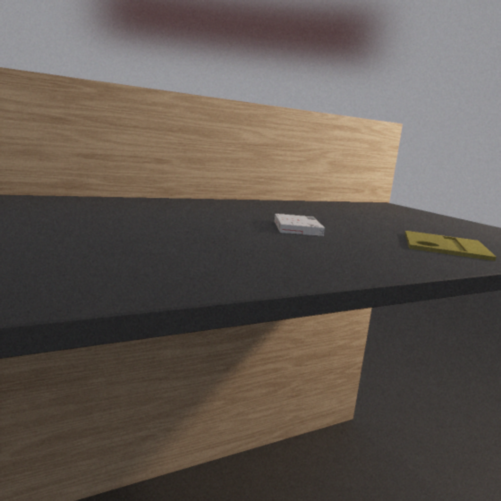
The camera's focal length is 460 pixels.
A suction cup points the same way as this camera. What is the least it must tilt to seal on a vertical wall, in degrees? 14
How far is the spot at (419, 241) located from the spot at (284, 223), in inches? 10
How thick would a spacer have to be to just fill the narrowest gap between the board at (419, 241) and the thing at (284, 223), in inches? 6
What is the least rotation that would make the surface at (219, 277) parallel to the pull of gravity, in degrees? 90
